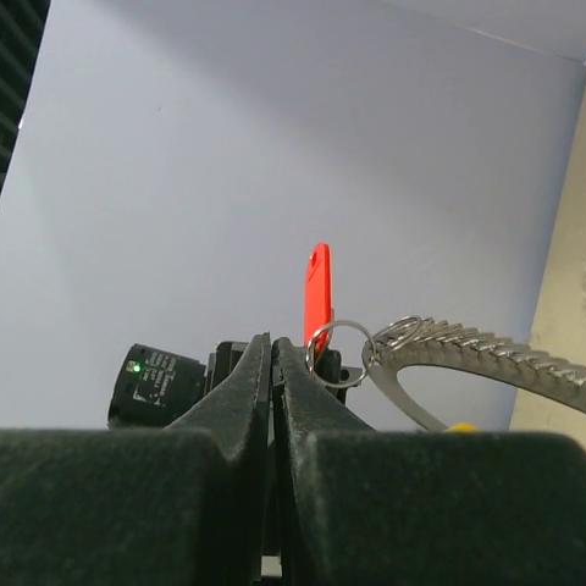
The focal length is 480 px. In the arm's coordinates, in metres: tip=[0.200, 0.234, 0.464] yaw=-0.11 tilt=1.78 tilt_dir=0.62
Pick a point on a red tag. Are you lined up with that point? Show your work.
Red tag: at (320, 314)
Spot straight below the gripper: right of the picture
Gap right in the picture ≈ 0.014 m (as if seen from straight overhead; perspective puts the point's pixel left of the landing spot)
Gap up in the picture ≈ 0.016 m
Picture right, in the arm's axes = (cos(yaw), sin(yaw)) = (cos(-0.11), sin(-0.11)) = (0.994, -0.110)
Picture up, in the arm's axes = (-sin(yaw), cos(yaw)) = (0.110, 0.994)
Move = gap right × picture right + gap up × picture up = 0.014 × (0.994, -0.110) + 0.016 × (0.110, 0.994) = (0.016, 0.014) m
Goal = tip + move = (0.200, 0.234) + (0.016, 0.014) = (0.216, 0.248) m
Distance to move = √(0.016² + 0.014²) = 0.021 m
Lined up (within 0.02 m)? 0.021 ≥ 0.02, so no
